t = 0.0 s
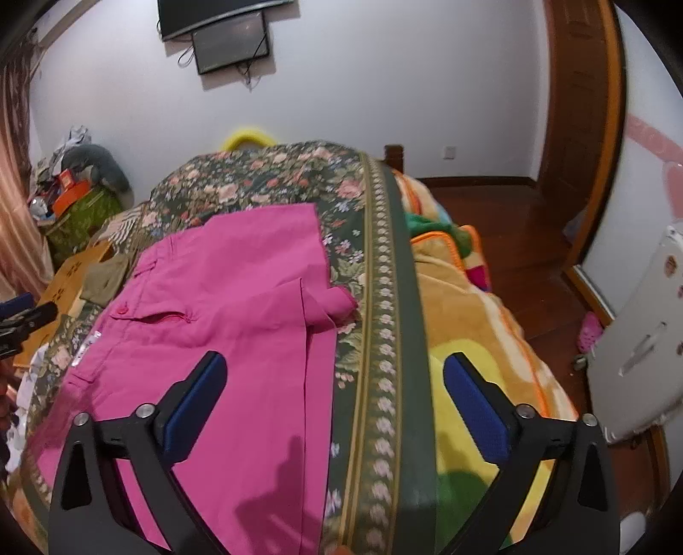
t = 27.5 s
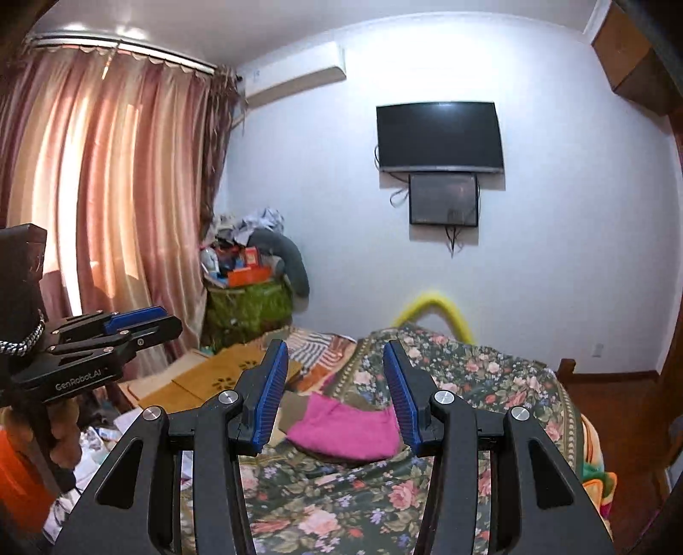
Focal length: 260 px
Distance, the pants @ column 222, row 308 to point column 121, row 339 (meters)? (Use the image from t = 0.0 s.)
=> Point column 121, row 339 lies at a distance from the pants @ column 222, row 308 of about 0.150 m.
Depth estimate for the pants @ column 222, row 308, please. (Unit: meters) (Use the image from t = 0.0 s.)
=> The distance between the camera and the pants @ column 222, row 308 comes out to 0.263 m.
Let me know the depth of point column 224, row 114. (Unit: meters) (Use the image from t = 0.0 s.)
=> The distance between the camera and point column 224, row 114 comes out to 1.174 m.
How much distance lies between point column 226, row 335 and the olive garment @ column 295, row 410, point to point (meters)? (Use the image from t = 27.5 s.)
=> The 3D distance between point column 226, row 335 and the olive garment @ column 295, row 410 comes to 1.294 m.
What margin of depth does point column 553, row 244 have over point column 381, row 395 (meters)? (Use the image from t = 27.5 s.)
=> Taking point column 381, row 395 as the reference, point column 553, row 244 is farther away by 0.429 m.
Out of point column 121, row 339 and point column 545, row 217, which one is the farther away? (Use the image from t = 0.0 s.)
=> Between point column 121, row 339 and point column 545, row 217, the more distant from the lens is point column 545, row 217.
